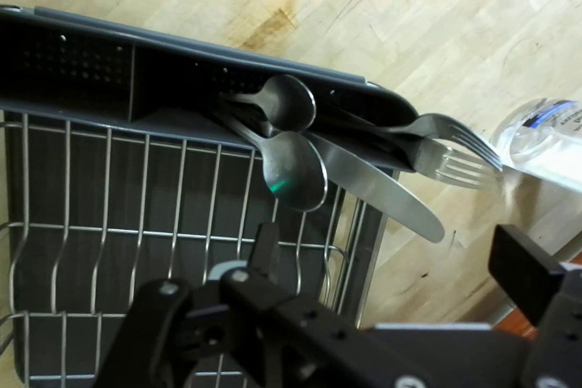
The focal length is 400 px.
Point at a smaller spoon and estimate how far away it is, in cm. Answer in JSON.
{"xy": [288, 103], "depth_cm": 23.7}
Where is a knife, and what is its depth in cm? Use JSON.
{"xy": [381, 188], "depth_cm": 23.0}
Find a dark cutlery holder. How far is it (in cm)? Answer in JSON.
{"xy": [192, 50], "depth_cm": 23.0}
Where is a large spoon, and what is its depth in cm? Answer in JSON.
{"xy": [295, 171], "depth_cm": 22.2}
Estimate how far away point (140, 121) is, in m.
0.250
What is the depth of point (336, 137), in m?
0.314
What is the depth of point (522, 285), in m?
0.136
